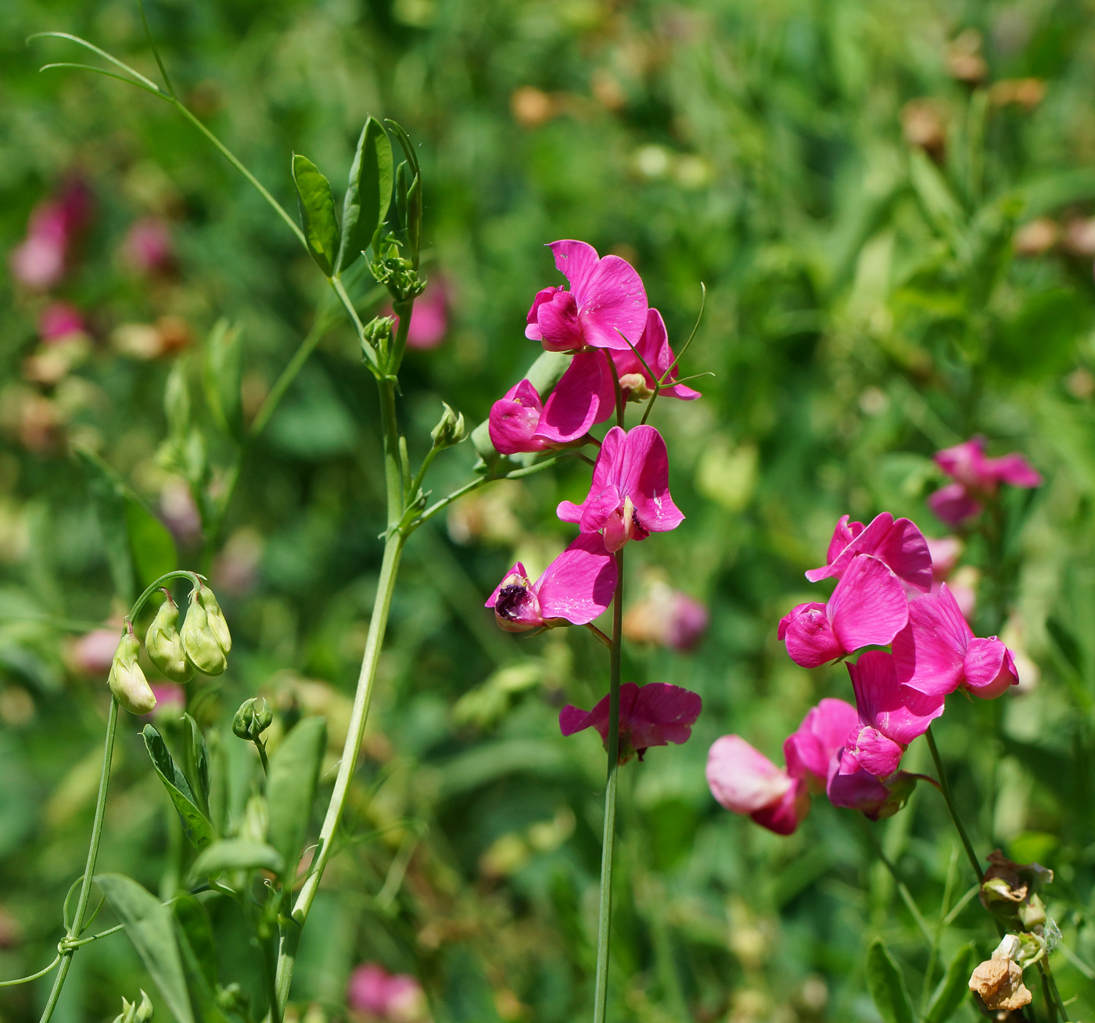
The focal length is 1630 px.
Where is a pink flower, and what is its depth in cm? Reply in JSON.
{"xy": [640, 717], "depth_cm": 19.7}
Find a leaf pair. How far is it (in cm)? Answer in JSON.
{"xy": [353, 205], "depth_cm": 20.0}
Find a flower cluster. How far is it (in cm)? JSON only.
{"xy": [876, 675], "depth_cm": 19.1}
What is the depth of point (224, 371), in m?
0.26
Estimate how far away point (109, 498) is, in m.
0.25
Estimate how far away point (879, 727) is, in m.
0.19
